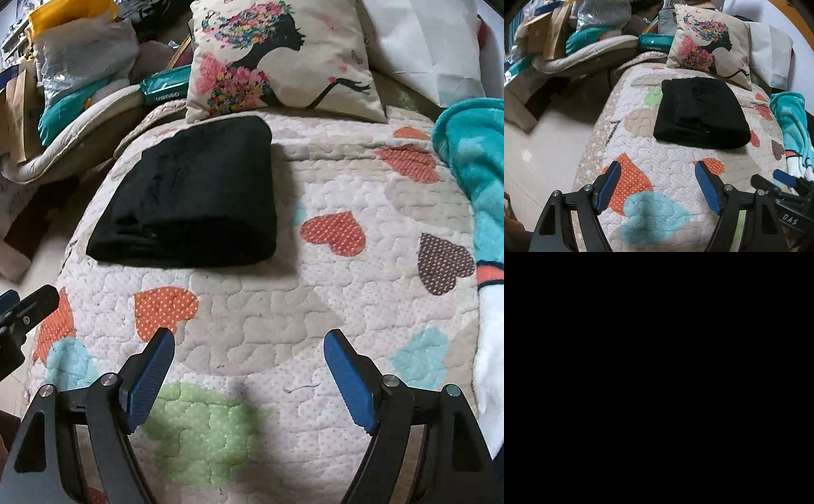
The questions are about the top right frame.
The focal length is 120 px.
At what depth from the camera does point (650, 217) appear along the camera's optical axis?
0.429ft

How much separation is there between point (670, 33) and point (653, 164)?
0.770 metres

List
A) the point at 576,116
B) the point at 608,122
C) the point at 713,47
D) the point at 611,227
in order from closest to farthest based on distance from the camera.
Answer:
the point at 611,227 → the point at 608,122 → the point at 713,47 → the point at 576,116

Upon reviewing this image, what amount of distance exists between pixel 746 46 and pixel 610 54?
0.604 meters

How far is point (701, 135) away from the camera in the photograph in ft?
0.671

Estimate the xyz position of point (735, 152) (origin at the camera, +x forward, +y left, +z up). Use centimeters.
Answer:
(22.0, -16.5, -5.7)

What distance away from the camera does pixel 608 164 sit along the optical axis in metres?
0.184

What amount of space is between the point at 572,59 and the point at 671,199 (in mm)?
618

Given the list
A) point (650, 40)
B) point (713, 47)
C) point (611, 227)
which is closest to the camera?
point (611, 227)

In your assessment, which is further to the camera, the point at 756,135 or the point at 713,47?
the point at 713,47

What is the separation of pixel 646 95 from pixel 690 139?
0.162 metres

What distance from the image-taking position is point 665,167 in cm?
18.4

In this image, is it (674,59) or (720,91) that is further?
(674,59)

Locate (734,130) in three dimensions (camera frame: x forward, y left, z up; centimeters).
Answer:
(18.8, -13.7, -0.7)

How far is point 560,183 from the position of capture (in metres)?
0.410

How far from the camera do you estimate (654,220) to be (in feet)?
0.419

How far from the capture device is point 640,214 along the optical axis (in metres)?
0.132

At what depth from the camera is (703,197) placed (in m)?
0.156

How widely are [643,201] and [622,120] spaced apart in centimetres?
16.3

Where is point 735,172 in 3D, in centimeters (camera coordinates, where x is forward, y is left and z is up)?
(18.9, -14.8, -8.9)

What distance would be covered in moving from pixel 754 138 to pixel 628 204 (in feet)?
1.081

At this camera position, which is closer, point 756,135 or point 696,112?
point 696,112

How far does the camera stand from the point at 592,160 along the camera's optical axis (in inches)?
7.78
